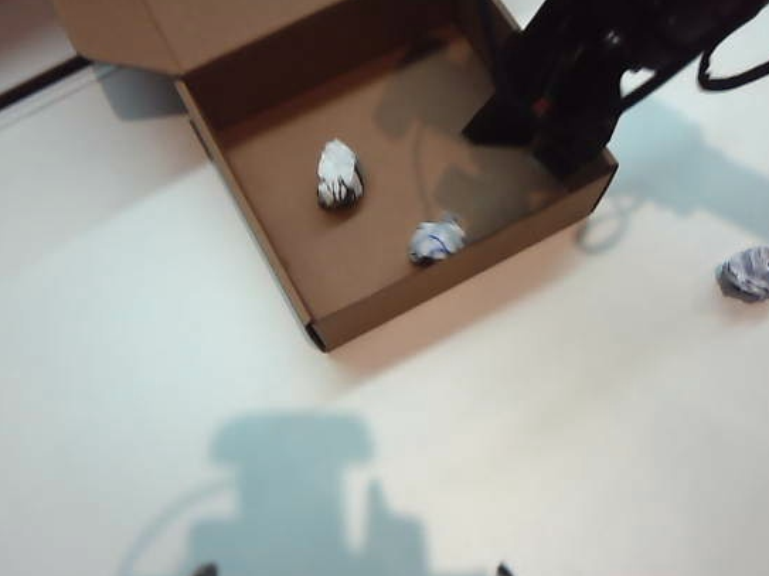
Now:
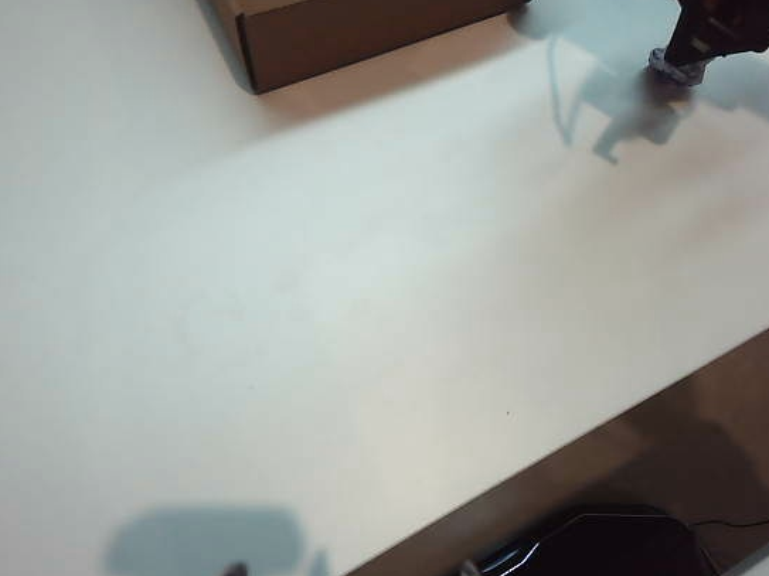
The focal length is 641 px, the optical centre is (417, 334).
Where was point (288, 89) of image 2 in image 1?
[356, 342]
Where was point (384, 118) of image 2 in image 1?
[452, 364]
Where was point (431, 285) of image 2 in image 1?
[510, 550]
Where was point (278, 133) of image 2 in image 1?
[350, 392]
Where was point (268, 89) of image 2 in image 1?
[337, 346]
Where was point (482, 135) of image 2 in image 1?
[551, 373]
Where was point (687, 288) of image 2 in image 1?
out of view
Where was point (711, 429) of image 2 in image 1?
out of view
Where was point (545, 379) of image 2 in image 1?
out of view
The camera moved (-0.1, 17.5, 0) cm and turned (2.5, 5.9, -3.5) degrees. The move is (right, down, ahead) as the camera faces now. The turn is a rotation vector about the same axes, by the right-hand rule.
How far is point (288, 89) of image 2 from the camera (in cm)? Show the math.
Match in image 1: (356, 342)
Lens distortion: small
Without the rotation = (356, 342) rotated by (-2.5, -5.9, 3.5) degrees = (287, 365)
Shift in y = 365 − 89 = 276 px
Pixels from centre = 365 − 334 = 31 px
Depth = (focal length × move down − pixels from centre × move ahead) ÷ shift = (641 × 17.5 − 31 × 0) ÷ 276 = (11217.5 − 0) ÷ 276 = 11217.5 ÷ 276 = 40.6 cm
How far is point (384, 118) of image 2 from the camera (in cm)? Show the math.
Match in image 1: (452, 364)
Lens distortion: small
Without the rotation = (452, 364) rotated by (-2.5, -5.9, 3.5) degrees = (383, 392)
Shift in y = 392 − 118 = 274 px
Pixels from centre = 392 − 334 = 58 px
Depth = (focal length × move down − pixels from centre × move ahead) ÷ shift = (641 × 17.5 − 58 × 0) ÷ 274 = (11217.5 − 0) ÷ 274 = 11217.5 ÷ 274 = 40.9 cm
